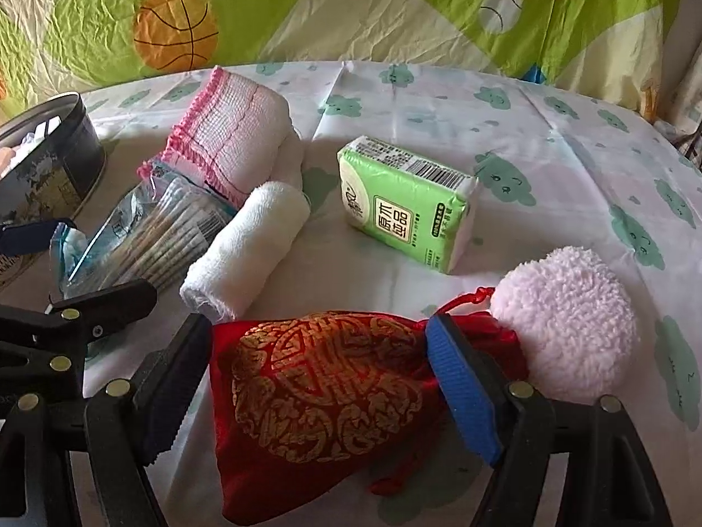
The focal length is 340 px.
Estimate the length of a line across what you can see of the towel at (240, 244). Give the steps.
Real size ≈ 2.9 cm
Endpoints: (223, 230), (272, 271)
Apparent size = √((272 - 223)² + (271 - 230)²) = 64 px
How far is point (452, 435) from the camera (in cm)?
10.6
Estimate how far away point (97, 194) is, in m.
0.250
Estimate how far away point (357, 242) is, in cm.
18.7
